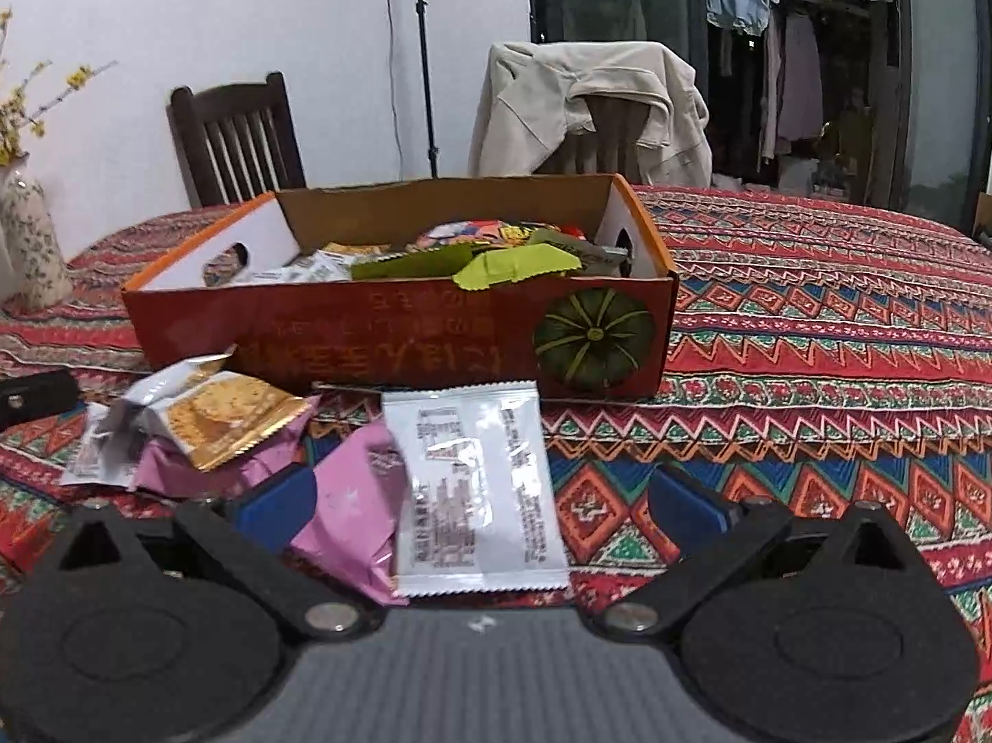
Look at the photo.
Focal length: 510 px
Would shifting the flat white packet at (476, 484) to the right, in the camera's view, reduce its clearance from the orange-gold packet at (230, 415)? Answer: no
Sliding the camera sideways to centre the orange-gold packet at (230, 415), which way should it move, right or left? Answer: left
